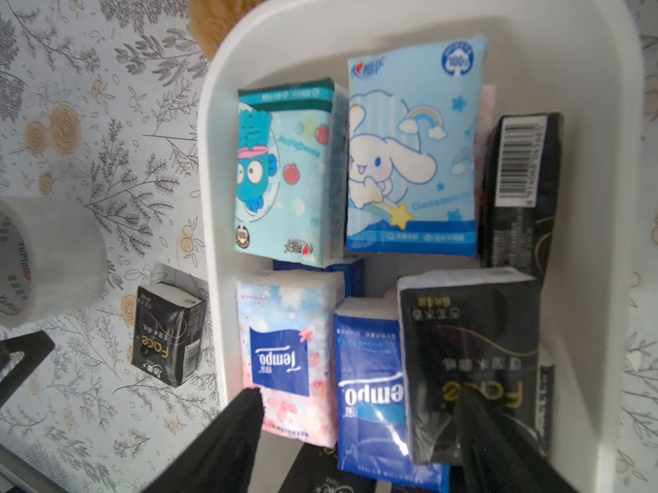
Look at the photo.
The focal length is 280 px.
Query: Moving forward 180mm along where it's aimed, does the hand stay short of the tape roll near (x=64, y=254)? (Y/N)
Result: N
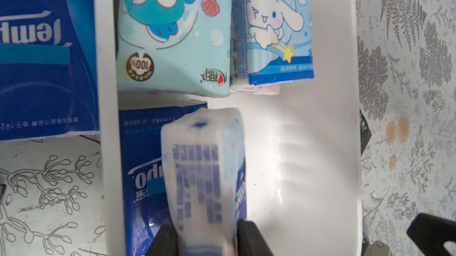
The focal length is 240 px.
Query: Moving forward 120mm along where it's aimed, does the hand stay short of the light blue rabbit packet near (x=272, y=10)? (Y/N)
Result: N
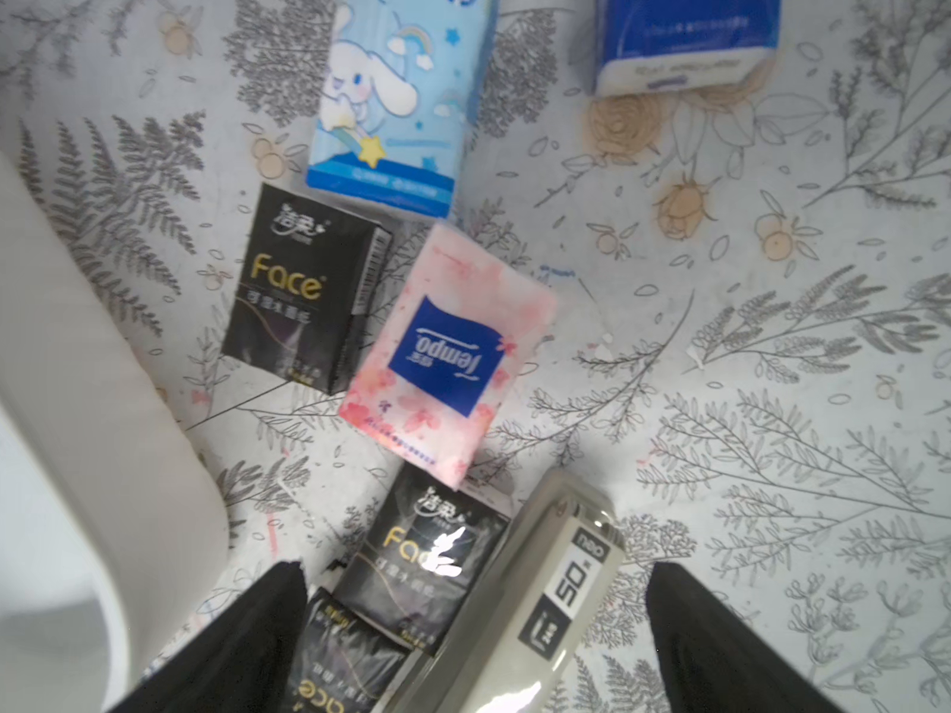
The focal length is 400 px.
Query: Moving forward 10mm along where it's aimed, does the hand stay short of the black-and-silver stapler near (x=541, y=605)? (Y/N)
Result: Y
